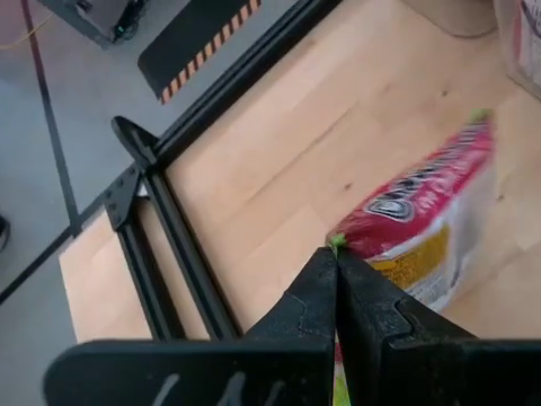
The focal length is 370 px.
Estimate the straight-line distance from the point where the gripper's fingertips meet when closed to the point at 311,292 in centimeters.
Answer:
3.6

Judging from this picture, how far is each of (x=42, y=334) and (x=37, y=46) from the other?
230.5 cm

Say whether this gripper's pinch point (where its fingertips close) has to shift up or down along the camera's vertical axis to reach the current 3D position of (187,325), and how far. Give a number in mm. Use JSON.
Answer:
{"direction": "down", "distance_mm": 92}

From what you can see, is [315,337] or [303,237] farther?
[303,237]

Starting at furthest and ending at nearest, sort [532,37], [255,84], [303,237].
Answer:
[255,84] → [303,237] → [532,37]

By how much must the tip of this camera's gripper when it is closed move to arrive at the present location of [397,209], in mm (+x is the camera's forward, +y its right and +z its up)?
(5, 20, 18)

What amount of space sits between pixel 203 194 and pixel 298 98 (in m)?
0.14

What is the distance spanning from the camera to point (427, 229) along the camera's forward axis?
11.4 cm

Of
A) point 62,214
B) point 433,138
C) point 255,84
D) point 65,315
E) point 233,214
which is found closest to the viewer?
point 433,138

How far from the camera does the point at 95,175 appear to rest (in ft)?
6.67

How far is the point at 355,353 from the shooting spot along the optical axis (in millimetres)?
78

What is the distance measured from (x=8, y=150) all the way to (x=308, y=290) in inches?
124.79

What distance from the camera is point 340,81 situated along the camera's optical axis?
1.136 feet

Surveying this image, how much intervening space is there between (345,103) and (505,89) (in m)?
0.13

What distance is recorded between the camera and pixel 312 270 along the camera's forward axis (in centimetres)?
8.8

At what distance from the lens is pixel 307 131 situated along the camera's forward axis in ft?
1.14

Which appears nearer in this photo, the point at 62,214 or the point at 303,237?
the point at 303,237

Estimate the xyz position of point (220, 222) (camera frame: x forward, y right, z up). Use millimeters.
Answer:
(366, -48, -20)

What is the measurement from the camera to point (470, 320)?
0.23 m

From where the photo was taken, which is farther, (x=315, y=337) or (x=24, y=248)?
(x=24, y=248)

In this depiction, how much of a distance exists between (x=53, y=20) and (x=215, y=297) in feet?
11.46

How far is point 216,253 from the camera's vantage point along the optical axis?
14.01 inches

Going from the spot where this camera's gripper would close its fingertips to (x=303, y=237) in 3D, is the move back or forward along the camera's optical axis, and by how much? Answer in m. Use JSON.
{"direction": "forward", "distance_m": 0.206}

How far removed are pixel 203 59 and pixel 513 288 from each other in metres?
1.91

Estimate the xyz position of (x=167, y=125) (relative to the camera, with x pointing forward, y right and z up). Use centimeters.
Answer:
(185.6, -50.3, 38.0)

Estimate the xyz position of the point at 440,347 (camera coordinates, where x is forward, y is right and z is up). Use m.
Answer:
(0.041, 0.020, -0.017)

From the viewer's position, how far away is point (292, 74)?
38.2 centimetres
